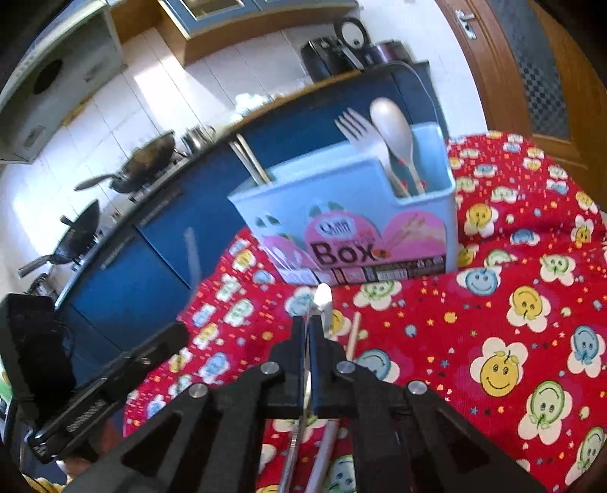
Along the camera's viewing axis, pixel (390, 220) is 15.5 cm out.
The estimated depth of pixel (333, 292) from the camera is 21.3 cm.
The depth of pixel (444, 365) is 11.5 cm.
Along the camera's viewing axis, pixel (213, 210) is 65.0 cm out.
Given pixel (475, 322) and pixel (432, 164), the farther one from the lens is pixel (432, 164).
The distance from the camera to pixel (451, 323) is 13.1 cm.
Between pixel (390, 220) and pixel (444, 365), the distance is 10.5 cm.
